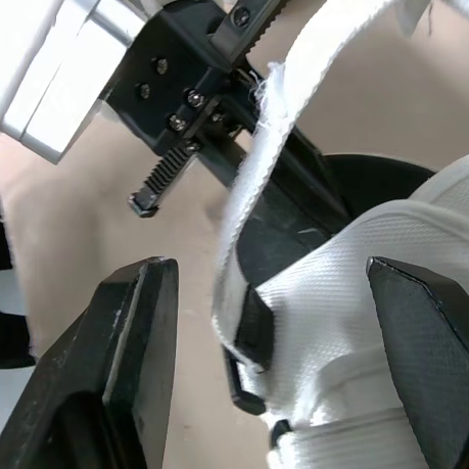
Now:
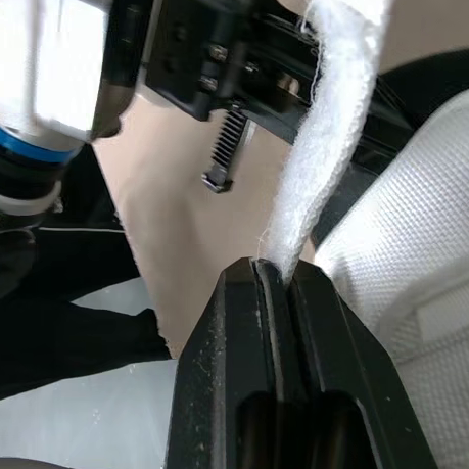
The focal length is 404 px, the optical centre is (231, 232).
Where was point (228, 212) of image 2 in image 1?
[142, 235]
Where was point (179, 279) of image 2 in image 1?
[69, 294]
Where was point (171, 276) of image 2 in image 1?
[59, 289]
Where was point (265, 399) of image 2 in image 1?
on the gripper
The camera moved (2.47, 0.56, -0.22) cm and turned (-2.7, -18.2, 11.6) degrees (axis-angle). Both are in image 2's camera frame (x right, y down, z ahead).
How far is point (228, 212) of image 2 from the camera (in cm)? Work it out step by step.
In image 1: (142, 235)
Lens distortion: small
Corrected for the turn = (142, 235) rotated by (2.7, 18.2, -11.6) degrees = (271, 221)
Shift in x = 271 - 228 = 43 px
Pixels from centre = 271 - 231 = 40 px
Depth = (focal length · move right - pixels from centre · move ahead) / shift = (404 · 2.47 - 40 · (-0.22)) / 43 = (997.88 - (-8.8)) / 43 = 1006.68 / 43 = 23.4 cm
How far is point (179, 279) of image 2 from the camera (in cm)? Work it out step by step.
In image 1: (69, 294)
Lens distortion: small
Corrected for the turn = (69, 294) rotated by (2.7, 18.2, -11.6) degrees = (217, 288)
Shift in x = 217 - 179 = 38 px
Pixels from centre = 217 - 231 = -14 px
Depth = (focal length · move right - pixels from centre · move ahead) / shift = (404 · 2.47 - (-14) · (-0.22)) / 38 = (997.88 - 3.08) / 38 = 994.8 / 38 = 26.2 cm
